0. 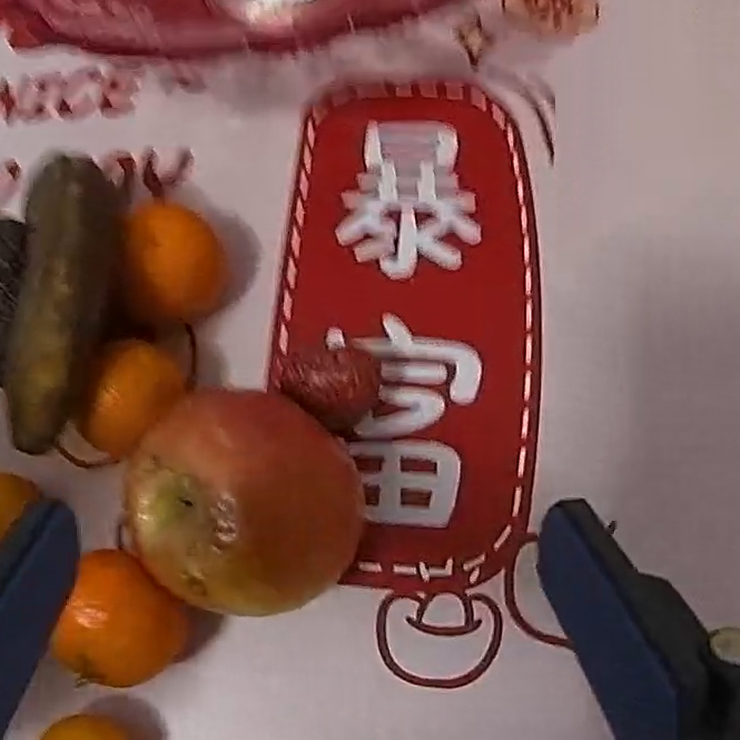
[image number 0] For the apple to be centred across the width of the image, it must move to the right.
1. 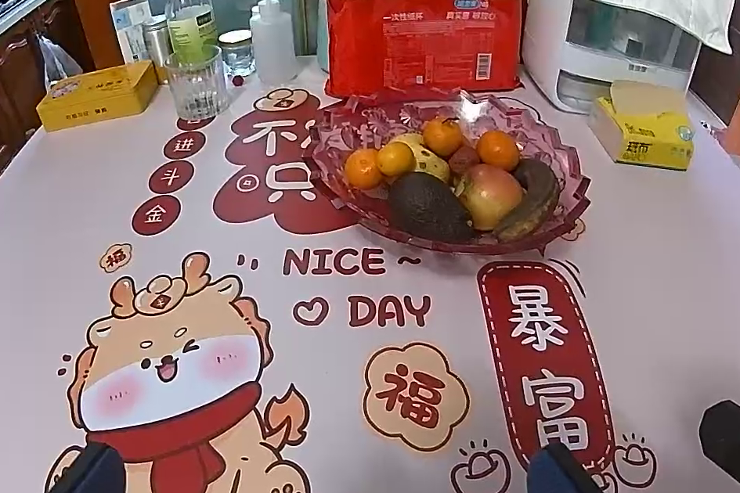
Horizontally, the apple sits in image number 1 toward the right.
